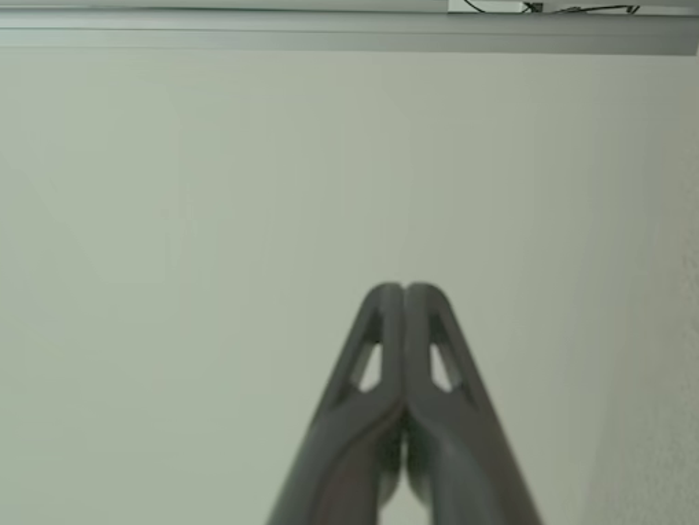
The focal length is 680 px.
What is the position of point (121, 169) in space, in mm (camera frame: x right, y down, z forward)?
(-250, -103, 768)

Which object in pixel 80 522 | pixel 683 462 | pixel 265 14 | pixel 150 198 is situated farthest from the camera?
pixel 80 522

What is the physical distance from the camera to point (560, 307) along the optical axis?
81.9 centimetres

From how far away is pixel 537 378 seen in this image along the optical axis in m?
0.896

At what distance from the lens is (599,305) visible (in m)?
0.813

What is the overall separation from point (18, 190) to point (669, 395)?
2.386ft

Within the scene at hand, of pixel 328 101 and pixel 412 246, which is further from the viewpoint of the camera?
pixel 412 246

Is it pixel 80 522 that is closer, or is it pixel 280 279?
pixel 280 279

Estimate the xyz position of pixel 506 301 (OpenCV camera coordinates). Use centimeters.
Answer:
(19.5, 4.8, 82.2)

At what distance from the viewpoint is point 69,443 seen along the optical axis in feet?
3.488

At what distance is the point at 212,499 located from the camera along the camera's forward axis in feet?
3.682

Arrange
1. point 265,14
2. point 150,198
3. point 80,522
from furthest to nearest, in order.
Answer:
point 80,522 > point 150,198 > point 265,14

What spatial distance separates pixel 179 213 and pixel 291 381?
0.288m

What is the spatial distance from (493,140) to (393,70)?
0.128 metres

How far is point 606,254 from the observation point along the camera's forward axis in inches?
30.22

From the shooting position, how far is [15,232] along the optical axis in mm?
835

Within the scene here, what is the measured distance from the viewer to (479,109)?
67.9 cm

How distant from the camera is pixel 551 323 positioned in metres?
0.837

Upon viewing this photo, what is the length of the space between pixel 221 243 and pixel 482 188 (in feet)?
1.027

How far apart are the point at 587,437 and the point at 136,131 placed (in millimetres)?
725

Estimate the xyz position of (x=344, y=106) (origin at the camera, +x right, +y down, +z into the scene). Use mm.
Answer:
(-5, -160, 693)

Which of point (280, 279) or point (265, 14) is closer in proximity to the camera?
point (265, 14)

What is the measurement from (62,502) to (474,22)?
3.346 ft
